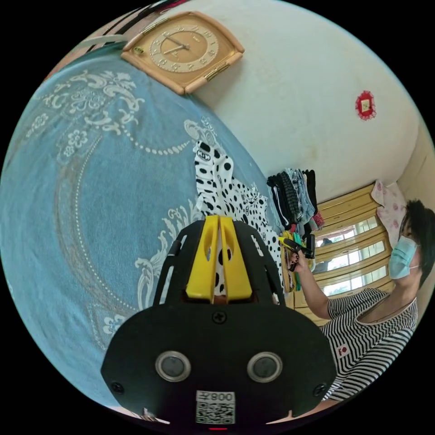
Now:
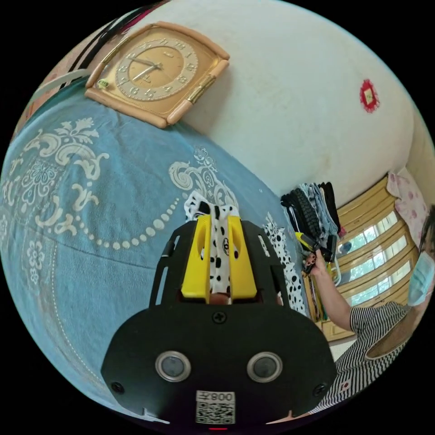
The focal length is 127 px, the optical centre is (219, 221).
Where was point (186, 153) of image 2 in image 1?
[195, 116]
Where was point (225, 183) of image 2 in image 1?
[222, 146]
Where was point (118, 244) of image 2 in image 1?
[149, 149]
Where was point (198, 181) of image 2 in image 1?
[202, 136]
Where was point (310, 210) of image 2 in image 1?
[291, 191]
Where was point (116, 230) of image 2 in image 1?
[149, 142]
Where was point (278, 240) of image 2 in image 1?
[261, 203]
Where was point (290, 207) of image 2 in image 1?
[274, 187]
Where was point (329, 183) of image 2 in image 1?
[312, 171]
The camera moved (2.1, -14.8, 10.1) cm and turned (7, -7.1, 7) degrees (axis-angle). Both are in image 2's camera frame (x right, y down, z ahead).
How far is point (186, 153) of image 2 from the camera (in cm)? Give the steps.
In image 1: (195, 116)
Lens distortion: too large to triangulate
Depth by eye: about 40.2 cm
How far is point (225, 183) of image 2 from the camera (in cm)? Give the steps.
In image 1: (222, 146)
Lens distortion: too large to triangulate
Depth by eye: about 49.6 cm
